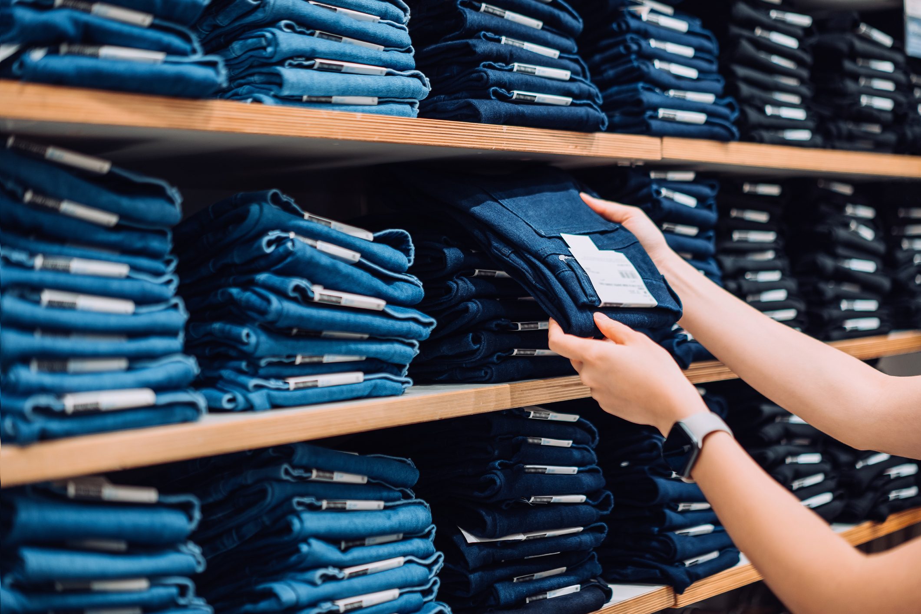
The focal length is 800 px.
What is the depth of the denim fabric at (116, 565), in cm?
84.6
